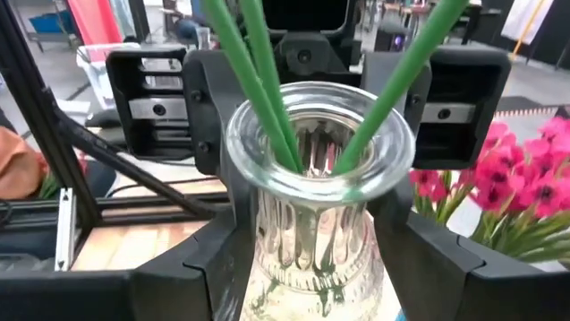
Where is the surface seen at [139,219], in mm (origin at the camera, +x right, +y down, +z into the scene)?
(-312, 125, 618)

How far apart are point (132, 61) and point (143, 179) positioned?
1.557ft

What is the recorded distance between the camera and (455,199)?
0.284 m

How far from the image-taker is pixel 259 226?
9.4 cm

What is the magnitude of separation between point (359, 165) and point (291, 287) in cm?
5.0

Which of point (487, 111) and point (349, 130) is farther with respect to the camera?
point (487, 111)

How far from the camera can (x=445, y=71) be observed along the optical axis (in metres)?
0.129

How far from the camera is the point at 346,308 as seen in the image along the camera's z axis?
4.07 inches

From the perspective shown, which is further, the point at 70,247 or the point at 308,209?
the point at 70,247

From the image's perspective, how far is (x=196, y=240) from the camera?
7.0cm

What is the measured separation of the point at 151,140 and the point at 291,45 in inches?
3.46

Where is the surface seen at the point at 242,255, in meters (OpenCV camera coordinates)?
(-0.012, 0.027, 0.083)

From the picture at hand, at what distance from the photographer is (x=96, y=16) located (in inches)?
133.81

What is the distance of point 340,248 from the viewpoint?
9.0 cm

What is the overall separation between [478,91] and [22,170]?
1.439 meters

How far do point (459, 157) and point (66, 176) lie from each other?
0.617m

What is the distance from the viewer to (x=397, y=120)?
0.273 feet

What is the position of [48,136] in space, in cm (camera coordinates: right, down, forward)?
(-39.1, -3.9, 47.9)

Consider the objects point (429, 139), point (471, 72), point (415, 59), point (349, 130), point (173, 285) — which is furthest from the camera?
point (429, 139)

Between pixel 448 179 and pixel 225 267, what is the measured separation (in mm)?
266

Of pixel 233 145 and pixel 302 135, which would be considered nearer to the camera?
pixel 233 145

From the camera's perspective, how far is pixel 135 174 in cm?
54.3

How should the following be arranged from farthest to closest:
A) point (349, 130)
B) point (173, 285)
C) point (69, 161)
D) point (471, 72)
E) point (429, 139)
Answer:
point (69, 161)
point (429, 139)
point (471, 72)
point (349, 130)
point (173, 285)
